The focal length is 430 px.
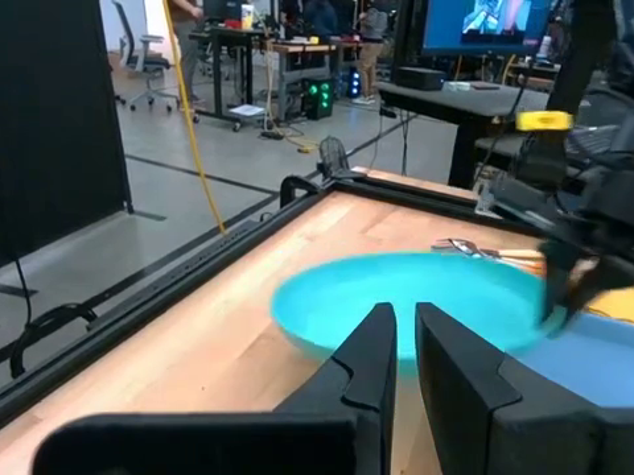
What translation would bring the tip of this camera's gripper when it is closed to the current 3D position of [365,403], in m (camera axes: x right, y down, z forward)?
(-0.014, 0.003, -0.048)

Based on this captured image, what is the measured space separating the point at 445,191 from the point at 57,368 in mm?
711

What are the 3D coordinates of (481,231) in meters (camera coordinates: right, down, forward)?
(0.286, -0.010, 0.719)

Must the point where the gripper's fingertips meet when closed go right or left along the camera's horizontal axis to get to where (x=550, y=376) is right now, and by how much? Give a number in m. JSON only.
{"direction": "right", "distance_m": 0.219}

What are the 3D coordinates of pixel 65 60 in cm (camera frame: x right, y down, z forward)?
(-118.7, -84.4, 215.0)

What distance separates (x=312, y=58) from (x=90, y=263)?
3.495 m

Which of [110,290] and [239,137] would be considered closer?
[110,290]

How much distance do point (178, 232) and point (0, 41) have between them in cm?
111.2

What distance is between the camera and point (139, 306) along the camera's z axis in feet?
1.550

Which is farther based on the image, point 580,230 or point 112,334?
point 112,334

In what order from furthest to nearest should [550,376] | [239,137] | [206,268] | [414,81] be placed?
1. [239,137]
2. [414,81]
3. [206,268]
4. [550,376]

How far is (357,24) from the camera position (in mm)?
4789

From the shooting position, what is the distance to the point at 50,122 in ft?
7.092

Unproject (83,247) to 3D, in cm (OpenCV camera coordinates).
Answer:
(-118.6, 5.1, 230.6)

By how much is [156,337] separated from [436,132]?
12.495 feet

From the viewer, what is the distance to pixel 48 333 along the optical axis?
157.2 centimetres

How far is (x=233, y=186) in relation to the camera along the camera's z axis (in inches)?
120.64

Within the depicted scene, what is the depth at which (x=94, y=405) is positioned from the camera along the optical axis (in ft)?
1.221

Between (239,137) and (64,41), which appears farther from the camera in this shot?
(239,137)

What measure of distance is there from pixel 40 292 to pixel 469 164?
1858 mm

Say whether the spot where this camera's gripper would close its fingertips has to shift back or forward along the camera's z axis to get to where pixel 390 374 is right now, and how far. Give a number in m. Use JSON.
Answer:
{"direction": "back", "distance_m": 0.034}

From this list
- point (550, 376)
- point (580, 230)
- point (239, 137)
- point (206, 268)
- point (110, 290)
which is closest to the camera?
point (580, 230)

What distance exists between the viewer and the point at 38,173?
7.111 ft

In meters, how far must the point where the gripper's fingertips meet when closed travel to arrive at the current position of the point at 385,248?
0.545

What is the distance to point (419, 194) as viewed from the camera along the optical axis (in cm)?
82.9

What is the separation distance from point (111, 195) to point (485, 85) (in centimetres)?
212.0

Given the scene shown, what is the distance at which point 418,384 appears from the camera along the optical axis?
1.312ft
